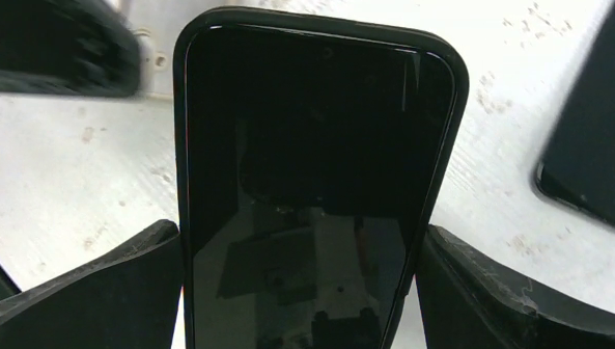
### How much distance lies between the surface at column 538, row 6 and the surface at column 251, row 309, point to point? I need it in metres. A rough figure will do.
0.23 m

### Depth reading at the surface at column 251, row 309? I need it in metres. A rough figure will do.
0.15 m

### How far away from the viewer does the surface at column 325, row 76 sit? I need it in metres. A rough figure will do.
0.11 m

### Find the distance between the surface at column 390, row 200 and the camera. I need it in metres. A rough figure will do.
0.13 m

